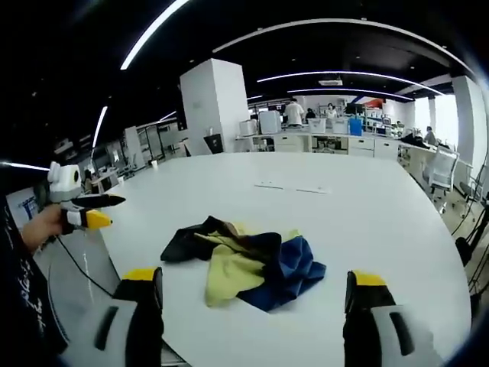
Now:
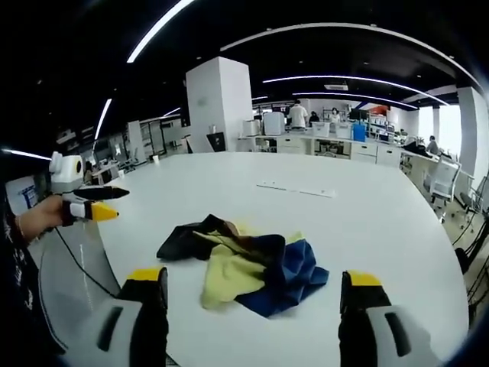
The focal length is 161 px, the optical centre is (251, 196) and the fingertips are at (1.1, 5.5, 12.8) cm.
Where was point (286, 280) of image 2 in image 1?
[284, 275]
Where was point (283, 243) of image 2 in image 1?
[279, 240]
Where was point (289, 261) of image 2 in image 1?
[286, 257]
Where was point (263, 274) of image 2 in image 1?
[262, 271]
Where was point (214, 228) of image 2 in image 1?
[214, 229]
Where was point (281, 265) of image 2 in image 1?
[278, 261]
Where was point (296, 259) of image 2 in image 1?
[293, 255]
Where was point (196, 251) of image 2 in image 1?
[199, 252]
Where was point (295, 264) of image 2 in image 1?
[292, 260]
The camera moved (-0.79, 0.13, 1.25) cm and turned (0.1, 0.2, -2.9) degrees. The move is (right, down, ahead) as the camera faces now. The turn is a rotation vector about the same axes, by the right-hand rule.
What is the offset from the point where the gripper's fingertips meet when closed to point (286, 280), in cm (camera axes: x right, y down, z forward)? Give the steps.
Same point in image 1: (284, 275)
Lens distortion: too large to triangulate
Depth by eye ≈ 21.3 cm
Right of the camera ≈ 5.1 cm
Down from the camera ≈ 12.4 cm
From the fingertips = (right, down, depth) − fingertips = (5.1, 12.4, 21.3) − (1.1, 5.5, 12.8) = (4.0, 6.9, 8.5) cm
Between the fingers? no
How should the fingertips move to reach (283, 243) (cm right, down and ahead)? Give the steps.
Same point in image 1: (279, 240)
Lens distortion: small
With the camera's turn undone = (279, 240) rotated by (-0.1, -0.2, 2.9) degrees = (276, 242)
Parallax in x = 276 − 283 = -7 px, too small to triangulate
Depth by eye ≈ 23.4 cm
Right of the camera ≈ 4.7 cm
Down from the camera ≈ 7.1 cm
From the fingertips = (right, down, depth) − fingertips = (4.7, 7.1, 23.4) − (1.1, 5.5, 12.8) = (3.6, 1.6, 10.6) cm
Between the fingers? no
